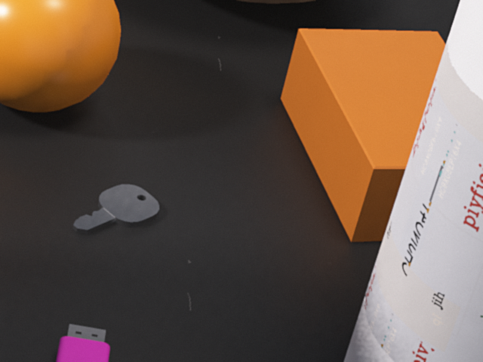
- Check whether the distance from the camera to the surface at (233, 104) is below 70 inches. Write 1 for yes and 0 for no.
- 1
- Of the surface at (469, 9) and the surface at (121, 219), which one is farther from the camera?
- the surface at (121, 219)
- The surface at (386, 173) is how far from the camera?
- approximately 27.1 inches
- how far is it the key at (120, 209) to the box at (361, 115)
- approximately 4.5 inches
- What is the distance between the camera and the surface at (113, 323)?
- approximately 25.1 inches
